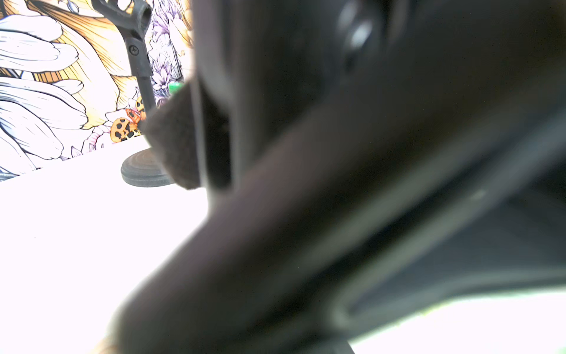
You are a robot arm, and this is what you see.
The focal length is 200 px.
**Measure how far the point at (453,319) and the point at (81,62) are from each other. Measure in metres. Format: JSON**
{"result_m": 0.602}

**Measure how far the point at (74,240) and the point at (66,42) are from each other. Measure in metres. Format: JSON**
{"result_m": 0.337}

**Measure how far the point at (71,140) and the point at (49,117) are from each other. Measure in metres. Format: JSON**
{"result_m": 0.046}

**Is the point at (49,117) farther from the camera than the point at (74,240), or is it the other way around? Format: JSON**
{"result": "point at (49,117)"}

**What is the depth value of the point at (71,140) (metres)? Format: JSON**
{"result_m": 0.363}

